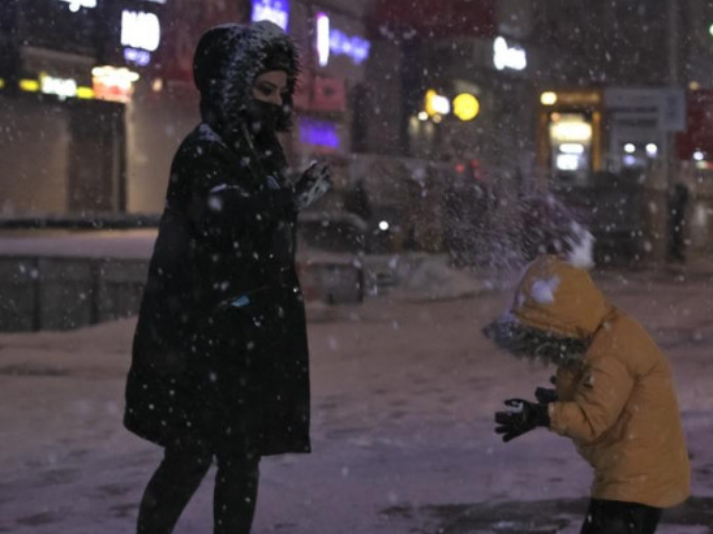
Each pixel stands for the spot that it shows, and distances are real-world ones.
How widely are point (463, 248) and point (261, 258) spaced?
4.51 feet

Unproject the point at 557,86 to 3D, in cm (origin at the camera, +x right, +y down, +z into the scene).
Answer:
(560, -505, 4797)

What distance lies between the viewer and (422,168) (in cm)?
1218

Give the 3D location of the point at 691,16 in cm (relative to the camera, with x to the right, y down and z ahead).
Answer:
(1008, -756, 5200)

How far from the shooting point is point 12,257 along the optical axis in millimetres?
17156

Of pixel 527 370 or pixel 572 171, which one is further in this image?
pixel 572 171

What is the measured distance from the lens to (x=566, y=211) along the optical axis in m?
5.36

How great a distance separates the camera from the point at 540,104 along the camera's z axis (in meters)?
47.8

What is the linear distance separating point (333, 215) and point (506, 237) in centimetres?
1793

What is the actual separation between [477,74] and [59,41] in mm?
19747

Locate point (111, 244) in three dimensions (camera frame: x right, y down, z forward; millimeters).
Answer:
(-2965, -278, 20374)

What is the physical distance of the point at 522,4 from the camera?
153 ft

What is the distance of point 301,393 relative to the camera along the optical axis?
16.7 ft

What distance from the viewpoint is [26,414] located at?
10.2 m

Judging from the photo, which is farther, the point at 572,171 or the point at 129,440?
the point at 572,171

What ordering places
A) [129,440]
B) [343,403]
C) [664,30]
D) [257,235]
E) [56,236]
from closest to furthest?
[257,235], [129,440], [343,403], [56,236], [664,30]

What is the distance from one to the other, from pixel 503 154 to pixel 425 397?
13.2ft

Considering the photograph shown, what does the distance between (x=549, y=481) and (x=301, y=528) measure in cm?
158

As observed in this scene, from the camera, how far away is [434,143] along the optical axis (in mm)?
42057

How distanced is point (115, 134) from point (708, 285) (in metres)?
12.3

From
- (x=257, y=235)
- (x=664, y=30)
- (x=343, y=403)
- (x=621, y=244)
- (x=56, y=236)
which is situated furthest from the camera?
(x=664, y=30)

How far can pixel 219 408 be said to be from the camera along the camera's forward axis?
500cm
